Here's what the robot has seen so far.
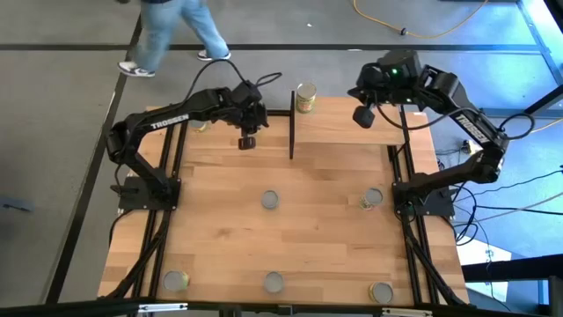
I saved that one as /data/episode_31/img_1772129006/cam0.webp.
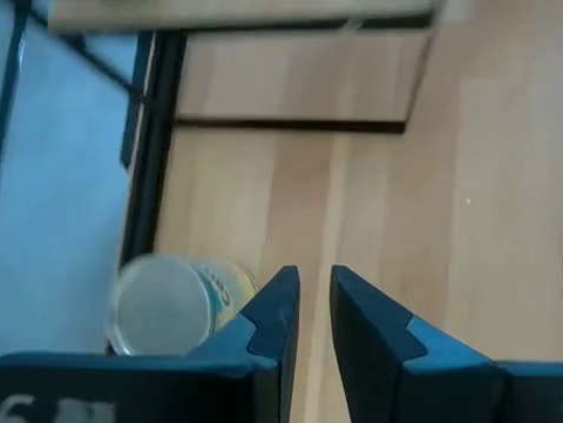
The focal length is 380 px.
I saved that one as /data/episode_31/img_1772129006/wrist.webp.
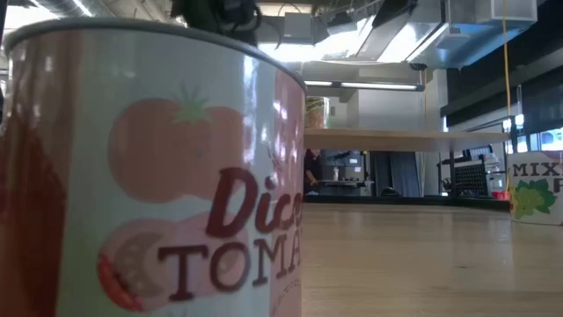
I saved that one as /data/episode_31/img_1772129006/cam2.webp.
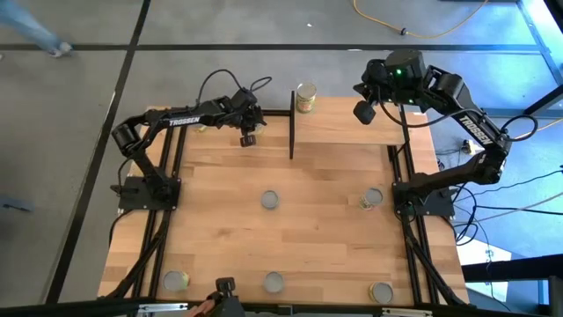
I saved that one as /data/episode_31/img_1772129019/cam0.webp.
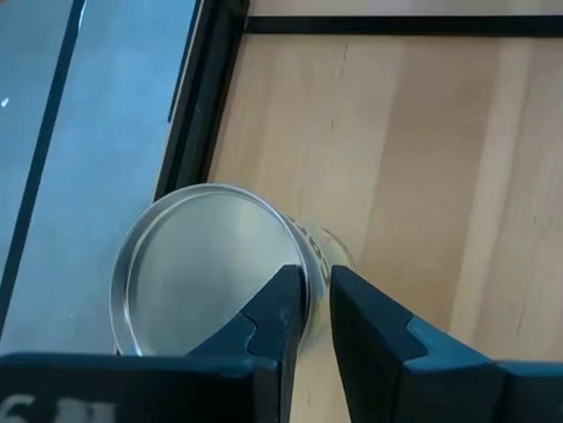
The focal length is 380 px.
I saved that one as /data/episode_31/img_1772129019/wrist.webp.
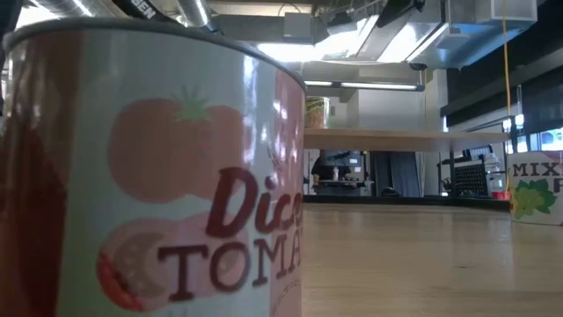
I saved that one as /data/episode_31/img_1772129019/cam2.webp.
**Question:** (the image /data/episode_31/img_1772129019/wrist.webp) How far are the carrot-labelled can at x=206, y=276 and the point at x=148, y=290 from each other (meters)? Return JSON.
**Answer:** {"value_m": 0.022}

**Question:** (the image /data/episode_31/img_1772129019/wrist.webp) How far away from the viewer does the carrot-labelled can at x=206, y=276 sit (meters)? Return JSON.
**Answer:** {"value_m": 0.120}

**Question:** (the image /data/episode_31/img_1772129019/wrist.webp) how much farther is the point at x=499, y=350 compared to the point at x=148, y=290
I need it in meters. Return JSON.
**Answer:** {"value_m": 0.044}

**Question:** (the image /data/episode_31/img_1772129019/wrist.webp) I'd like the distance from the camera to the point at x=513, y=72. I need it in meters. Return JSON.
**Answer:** {"value_m": 0.187}

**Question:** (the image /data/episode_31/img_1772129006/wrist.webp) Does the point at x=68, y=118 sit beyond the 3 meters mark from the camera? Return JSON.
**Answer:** {"value": false}

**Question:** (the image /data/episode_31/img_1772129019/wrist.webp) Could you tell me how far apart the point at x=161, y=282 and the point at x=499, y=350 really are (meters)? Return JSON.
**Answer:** {"value_m": 0.152}

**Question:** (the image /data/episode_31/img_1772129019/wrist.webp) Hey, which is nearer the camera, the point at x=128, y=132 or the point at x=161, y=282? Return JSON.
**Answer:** {"value": "point at x=161, y=282"}

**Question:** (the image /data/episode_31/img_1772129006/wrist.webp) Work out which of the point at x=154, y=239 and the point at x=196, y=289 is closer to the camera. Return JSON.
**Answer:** {"value": "point at x=196, y=289"}

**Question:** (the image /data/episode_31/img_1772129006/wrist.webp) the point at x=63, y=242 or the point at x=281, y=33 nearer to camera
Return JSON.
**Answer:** {"value": "point at x=281, y=33"}

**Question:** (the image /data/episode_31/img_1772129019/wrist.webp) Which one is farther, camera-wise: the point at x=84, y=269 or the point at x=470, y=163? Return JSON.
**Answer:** {"value": "point at x=84, y=269"}

